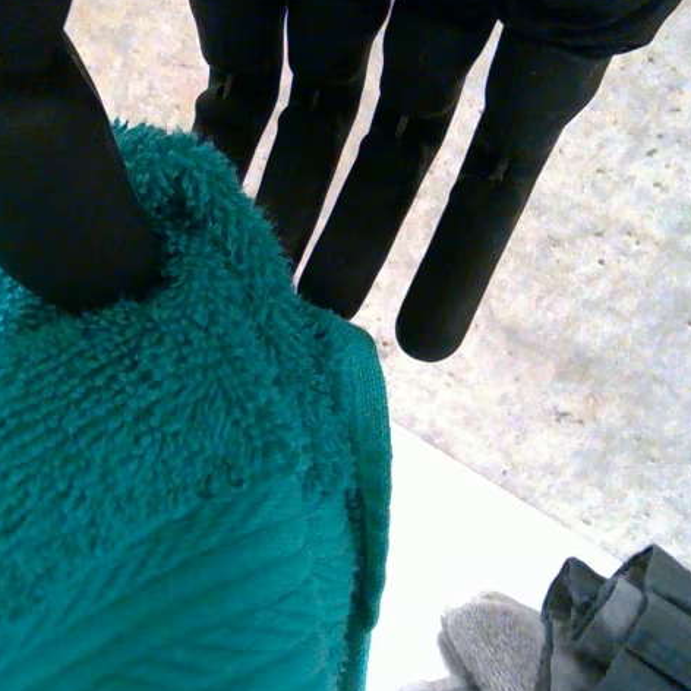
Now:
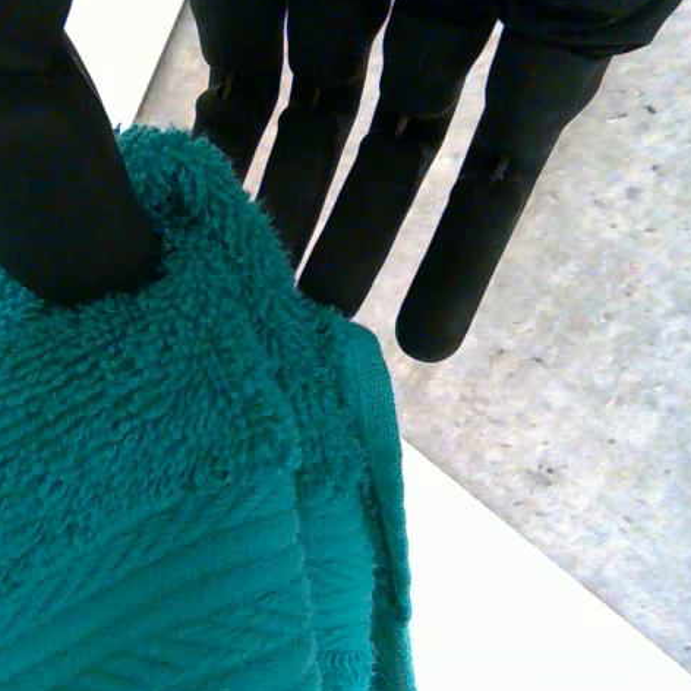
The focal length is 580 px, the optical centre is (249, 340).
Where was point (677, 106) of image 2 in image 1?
out of view
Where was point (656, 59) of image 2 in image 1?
out of view
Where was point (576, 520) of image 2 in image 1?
[410, 384]
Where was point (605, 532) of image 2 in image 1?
[434, 389]
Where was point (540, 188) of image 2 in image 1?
hidden
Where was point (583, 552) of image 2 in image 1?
[418, 411]
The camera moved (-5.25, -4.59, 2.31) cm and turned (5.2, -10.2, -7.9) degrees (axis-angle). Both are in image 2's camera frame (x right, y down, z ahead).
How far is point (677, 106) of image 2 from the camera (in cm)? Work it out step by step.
Match in image 1: out of view, so can't triangulate
Depth by eye: about 55.6 cm
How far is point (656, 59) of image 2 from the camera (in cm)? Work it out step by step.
Match in image 1: out of view, so can't triangulate
Depth by eye: about 56.5 cm
